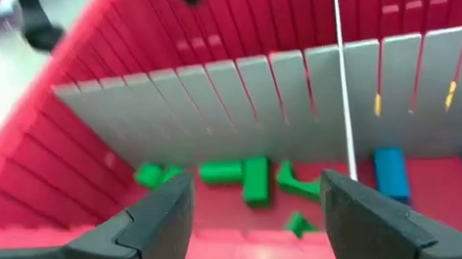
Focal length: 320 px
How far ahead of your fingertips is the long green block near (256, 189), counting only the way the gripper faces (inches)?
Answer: 9.2 inches
